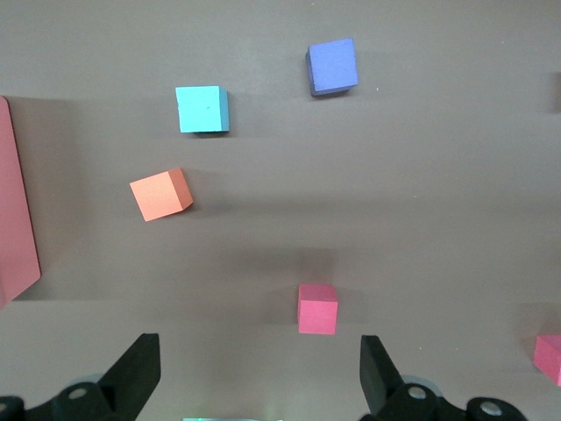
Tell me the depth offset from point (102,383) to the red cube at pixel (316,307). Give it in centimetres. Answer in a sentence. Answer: How much farther the red cube at pixel (316,307) is than point (102,383) from the camera: 41.6 centimeters.
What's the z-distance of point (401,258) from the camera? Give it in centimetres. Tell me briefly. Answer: The photo places point (401,258) at a depth of 57.9 centimeters.
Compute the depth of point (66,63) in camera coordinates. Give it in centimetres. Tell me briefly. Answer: The z-distance from the camera to point (66,63) is 49.7 centimeters.
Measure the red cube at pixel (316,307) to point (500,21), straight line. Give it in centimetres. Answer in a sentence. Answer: The segment joining the red cube at pixel (316,307) and point (500,21) has a length of 50.2 centimeters.
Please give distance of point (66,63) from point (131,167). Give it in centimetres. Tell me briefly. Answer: The distance separating point (66,63) and point (131,167) is roughly 17.3 centimeters.
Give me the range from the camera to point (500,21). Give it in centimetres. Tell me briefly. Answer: The photo places point (500,21) at a depth of 48.8 centimeters.
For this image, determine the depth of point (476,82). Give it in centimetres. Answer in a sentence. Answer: The estimated depth of point (476,82) from the camera is 50.8 centimeters.
